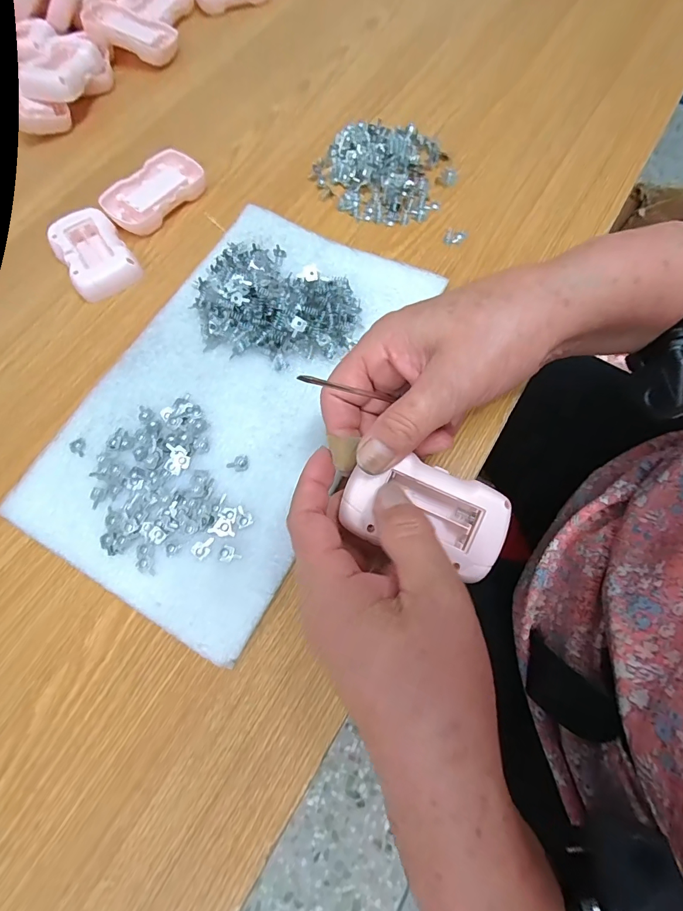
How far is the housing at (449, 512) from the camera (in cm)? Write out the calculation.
Endpoints: (347, 479), (504, 545)
Real span: about 9.0 cm
Span in pixels = sqrt((504 - 347)^2 + (545 - 479)^2) = 170 px
Focal length: about 400 px
Distance from the camera = focal length * real span / span in pixels = 400 * 9.0 / 170 = 21.2 cm
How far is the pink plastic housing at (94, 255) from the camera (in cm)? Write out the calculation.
Endpoints: (69, 213), (118, 293)
Real span: about 7.8 cm
Span in pixels = sqrt((118 - 69)^2 + (293 - 213)^2) = 94 px
Distance from the camera = focal length * real span / span in pixels = 400 * 7.8 / 94 = 33.2 cm
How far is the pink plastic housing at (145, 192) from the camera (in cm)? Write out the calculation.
Endpoints: (114, 223), (195, 160)
Real span: about 9.3 cm
Span in pixels = sqrt((195 - 114)^2 + (223 - 160)^2) = 103 px
Distance from the camera = focal length * real span / span in pixels = 400 * 9.3 / 103 = 36.1 cm
